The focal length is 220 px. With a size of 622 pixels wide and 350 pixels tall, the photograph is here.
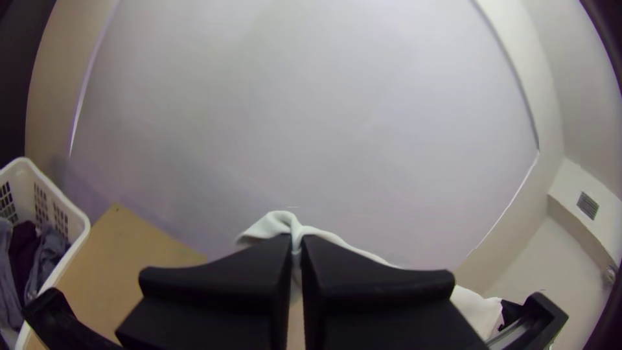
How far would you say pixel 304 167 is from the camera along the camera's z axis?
637 millimetres

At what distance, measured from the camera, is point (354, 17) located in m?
0.468

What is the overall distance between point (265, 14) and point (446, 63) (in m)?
0.556

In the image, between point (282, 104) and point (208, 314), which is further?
point (282, 104)

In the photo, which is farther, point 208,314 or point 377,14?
point 377,14

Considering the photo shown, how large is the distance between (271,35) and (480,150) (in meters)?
0.823

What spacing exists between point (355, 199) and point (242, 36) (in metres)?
0.576

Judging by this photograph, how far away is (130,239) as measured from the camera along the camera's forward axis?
46.1 centimetres

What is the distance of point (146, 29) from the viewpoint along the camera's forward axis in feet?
1.444

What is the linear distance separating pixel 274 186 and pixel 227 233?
23.4cm

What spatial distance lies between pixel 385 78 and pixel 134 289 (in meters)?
0.833

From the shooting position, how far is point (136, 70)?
48.8cm

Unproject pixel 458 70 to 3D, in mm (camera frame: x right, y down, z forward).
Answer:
(530, -354, 517)

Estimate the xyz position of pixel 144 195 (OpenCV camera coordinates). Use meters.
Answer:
(-0.514, 0.055, 0.639)

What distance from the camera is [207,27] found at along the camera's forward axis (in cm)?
46.5

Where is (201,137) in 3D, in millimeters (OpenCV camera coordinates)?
(-265, -117, 584)

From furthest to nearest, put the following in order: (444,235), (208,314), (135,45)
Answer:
(444,235)
(135,45)
(208,314)

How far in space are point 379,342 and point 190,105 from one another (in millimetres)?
644

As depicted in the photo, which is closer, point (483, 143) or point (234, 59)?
point (234, 59)

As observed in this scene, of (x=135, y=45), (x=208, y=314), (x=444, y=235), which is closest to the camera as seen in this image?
(x=208, y=314)

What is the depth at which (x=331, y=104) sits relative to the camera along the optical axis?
22.37 inches

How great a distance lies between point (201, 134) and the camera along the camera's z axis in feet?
1.908

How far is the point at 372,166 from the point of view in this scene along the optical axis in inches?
25.14
